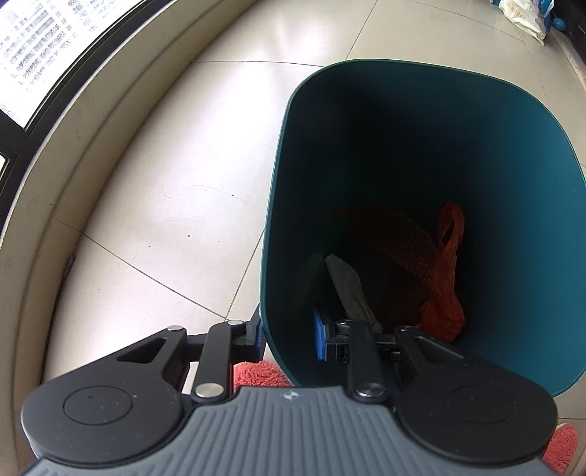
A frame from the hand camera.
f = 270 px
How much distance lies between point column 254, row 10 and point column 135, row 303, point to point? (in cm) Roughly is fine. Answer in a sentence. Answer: Point column 254, row 10 and point column 135, row 303 sit about 105cm from each other.
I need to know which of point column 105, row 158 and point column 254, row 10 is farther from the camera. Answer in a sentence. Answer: When point column 105, row 158 and point column 254, row 10 are compared by camera distance, the farther is point column 254, row 10.
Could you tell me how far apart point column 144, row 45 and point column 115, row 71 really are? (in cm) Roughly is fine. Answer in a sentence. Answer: A straight line from point column 144, row 45 to point column 115, row 71 would be 12cm long.
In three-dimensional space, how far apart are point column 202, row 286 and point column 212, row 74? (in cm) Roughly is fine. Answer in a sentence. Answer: The vector from point column 202, row 286 to point column 212, row 74 has a length of 60cm.
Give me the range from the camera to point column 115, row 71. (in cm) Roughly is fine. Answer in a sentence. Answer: In this image, the depth of point column 115, row 71 is roughly 54cm.
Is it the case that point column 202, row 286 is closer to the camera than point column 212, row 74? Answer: yes
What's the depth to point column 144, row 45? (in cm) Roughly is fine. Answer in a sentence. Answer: Point column 144, row 45 has a depth from the camera of 56cm.
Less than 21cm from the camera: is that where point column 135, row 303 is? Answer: no
